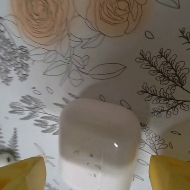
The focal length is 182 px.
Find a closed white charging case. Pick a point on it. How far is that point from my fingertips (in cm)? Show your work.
Where the fingertips would meet: at (97, 164), depth ≈ 9.3 cm
Closed white charging case: at (98, 137), depth ≈ 8.6 cm
Forward = object depth − fingertip depth = 8.6 − 9.3 = -0.7 cm
Right of the fingertips ≈ 0.0 cm
Down from the fingertips ≈ -1.5 cm
Straight-line distance = √(forward² + right² + down²) = √((-0.7)² + 0.0² + (-1.5)²) = 1.7 cm
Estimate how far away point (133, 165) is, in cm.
9.4
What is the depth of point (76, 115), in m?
0.09
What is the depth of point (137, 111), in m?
0.10
